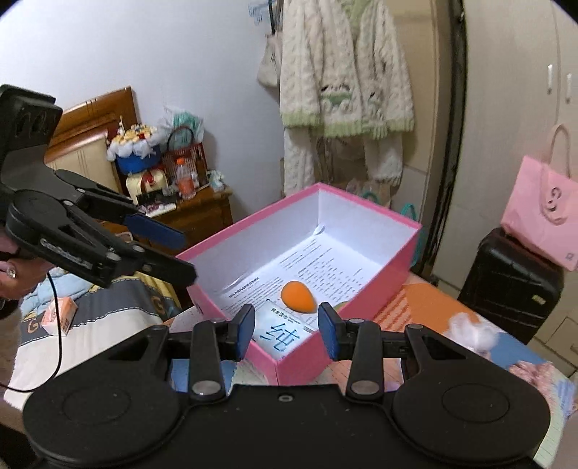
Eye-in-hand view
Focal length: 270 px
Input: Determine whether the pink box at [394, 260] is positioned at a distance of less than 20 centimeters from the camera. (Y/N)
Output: N
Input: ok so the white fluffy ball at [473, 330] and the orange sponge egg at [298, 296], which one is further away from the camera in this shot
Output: The orange sponge egg is more distant.
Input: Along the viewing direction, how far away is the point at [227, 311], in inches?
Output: About 15.3 inches from the camera.
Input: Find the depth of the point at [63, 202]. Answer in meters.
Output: 0.139 meters.
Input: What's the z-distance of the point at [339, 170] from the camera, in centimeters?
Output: Somewhere near 143.9 centimeters.
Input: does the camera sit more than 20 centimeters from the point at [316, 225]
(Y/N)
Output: Y
